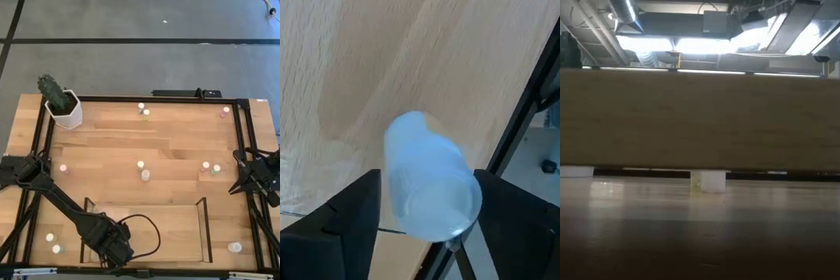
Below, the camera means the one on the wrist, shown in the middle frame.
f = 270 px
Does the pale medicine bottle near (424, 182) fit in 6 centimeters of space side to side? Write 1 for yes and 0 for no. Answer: 1
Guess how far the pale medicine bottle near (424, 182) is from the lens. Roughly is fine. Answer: ~9 centimeters
